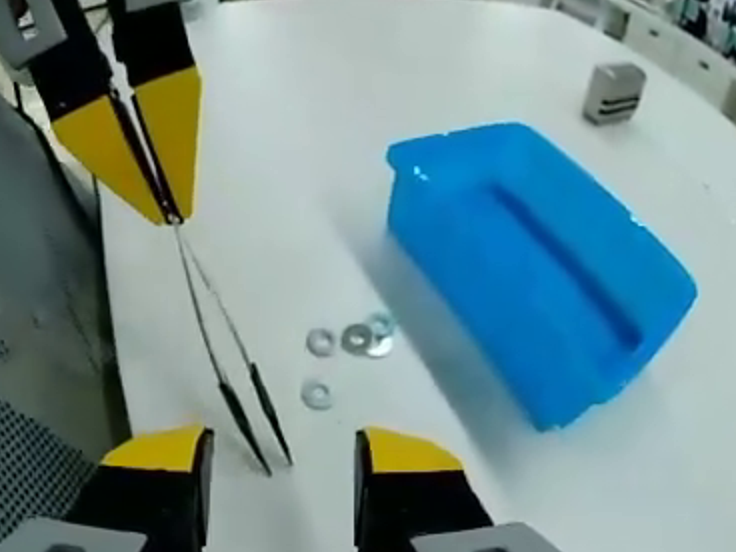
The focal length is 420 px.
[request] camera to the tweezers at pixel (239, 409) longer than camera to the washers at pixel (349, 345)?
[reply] Nope.
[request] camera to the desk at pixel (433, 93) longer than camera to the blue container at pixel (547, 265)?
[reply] Yep.
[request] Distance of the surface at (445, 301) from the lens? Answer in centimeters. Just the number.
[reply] 22.5
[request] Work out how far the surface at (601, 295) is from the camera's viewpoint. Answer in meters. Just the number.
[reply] 0.239
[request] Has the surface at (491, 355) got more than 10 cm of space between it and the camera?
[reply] Yep.
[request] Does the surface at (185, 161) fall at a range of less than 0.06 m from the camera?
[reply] Nope.
